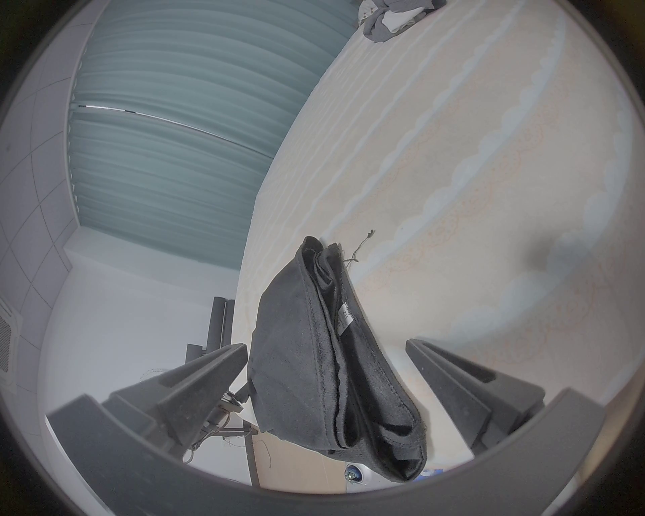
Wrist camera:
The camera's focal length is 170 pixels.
Estimate the distance from the camera to the spot at pixel (344, 180). -> about 205 mm
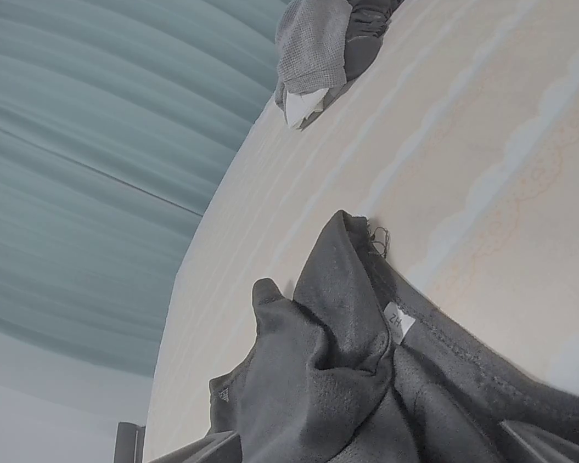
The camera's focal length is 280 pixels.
Estimate the distance from the camera to the spot at pixel (381, 102). -> about 235 mm
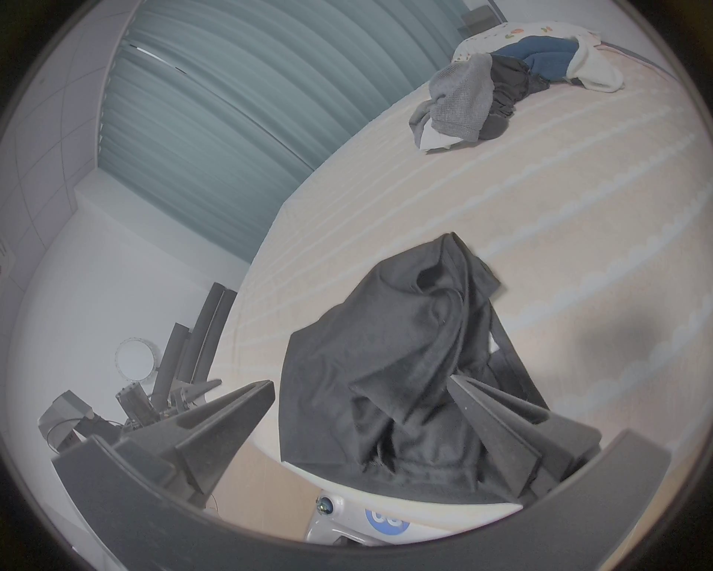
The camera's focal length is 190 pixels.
Estimate the distance from the camera to the spot at pixel (332, 410). -> about 184 mm
